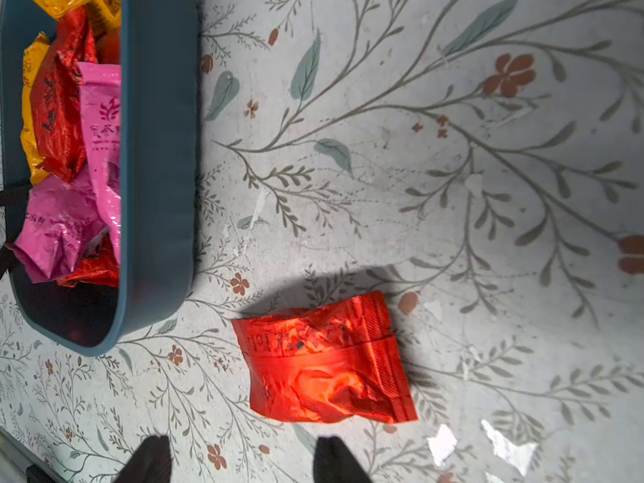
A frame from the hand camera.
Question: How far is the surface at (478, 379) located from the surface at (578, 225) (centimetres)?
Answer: The distance is about 6.8 cm.

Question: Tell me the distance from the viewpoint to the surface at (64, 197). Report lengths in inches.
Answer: 8.3 in or so.

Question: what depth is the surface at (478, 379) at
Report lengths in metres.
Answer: 0.170 m from the camera.

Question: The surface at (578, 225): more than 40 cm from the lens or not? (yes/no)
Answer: No

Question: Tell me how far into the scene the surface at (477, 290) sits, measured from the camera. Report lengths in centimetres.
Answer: 16.8 cm.

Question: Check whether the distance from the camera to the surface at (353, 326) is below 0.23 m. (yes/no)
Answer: Yes

